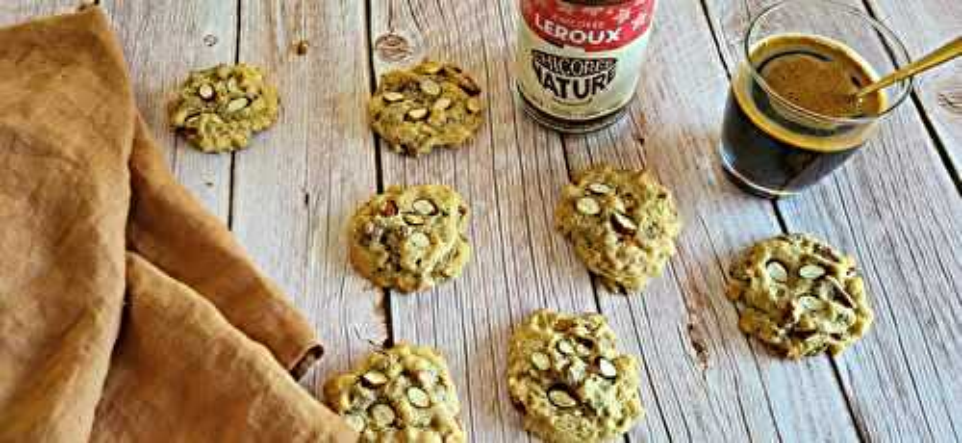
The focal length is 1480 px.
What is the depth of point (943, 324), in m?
0.669
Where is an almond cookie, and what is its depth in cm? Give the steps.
Pixel: (799, 295)
Endpoints: (730, 268), (870, 324)
Apparent size = sqrt((870 - 730)^2 + (324 - 268)^2) = 151 px
Actual size ≈ 6.7 cm
Depth = focal length * actual size / apparent size = 1480 * 6.7 / 151 = 65.7 cm
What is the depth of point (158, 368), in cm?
61.4
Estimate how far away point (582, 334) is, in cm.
64.5
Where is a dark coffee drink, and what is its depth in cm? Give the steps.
Pixel: (795, 112)
Endpoints: (735, 182), (851, 51)
Apparent size = sqrt((851 - 735)^2 + (182 - 51)^2) = 175 px
Actual size ≈ 7.9 cm
Depth = focal length * actual size / apparent size = 1480 * 7.9 / 175 = 66.8 cm
